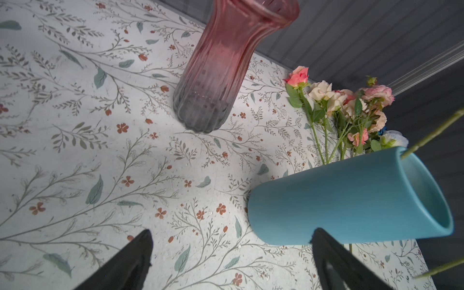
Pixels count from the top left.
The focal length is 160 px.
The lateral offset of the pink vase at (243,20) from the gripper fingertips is 0.4 inches to the right.
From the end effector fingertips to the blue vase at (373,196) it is 4.9 inches.
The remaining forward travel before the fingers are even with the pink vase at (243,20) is 4.6 inches.
